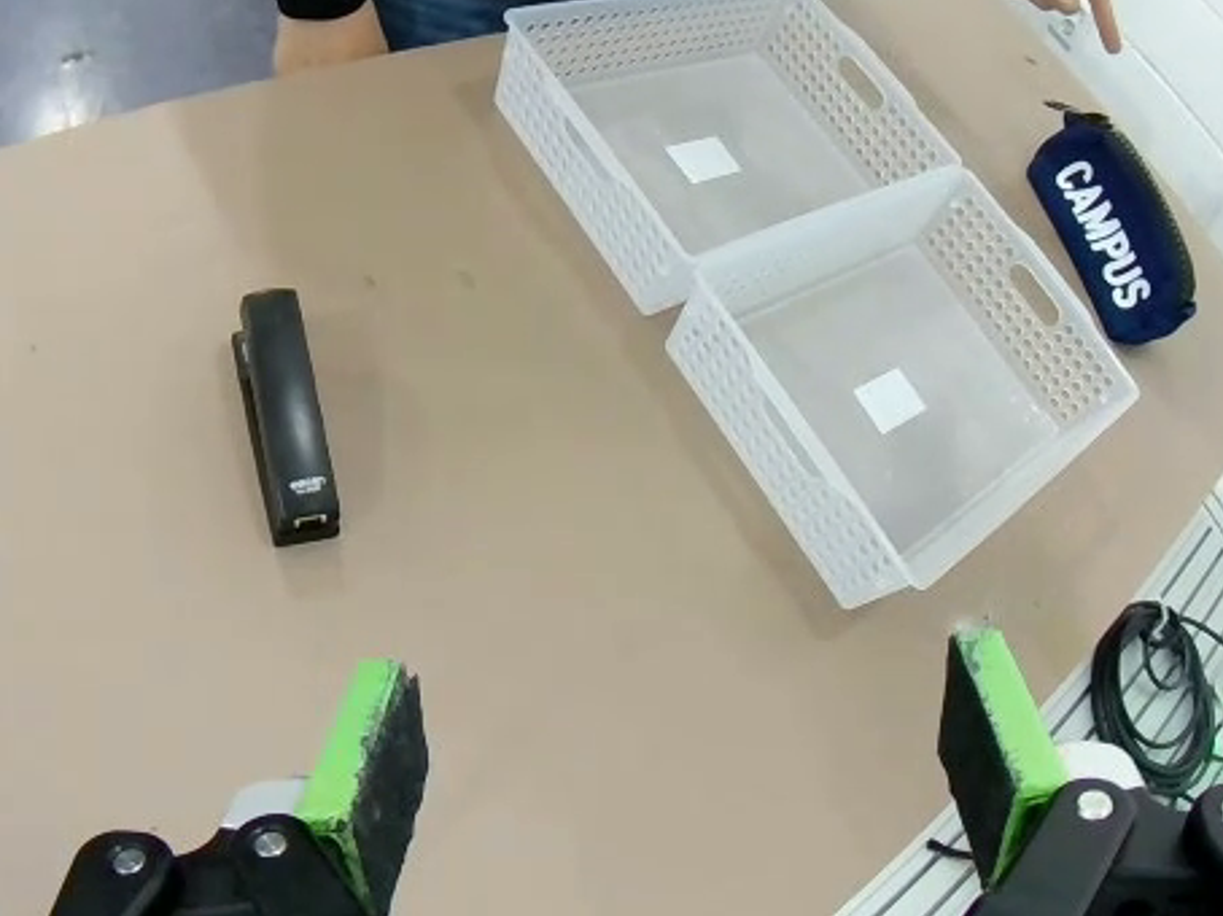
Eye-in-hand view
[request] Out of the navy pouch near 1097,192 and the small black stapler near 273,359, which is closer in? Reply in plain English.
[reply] Closer: the small black stapler
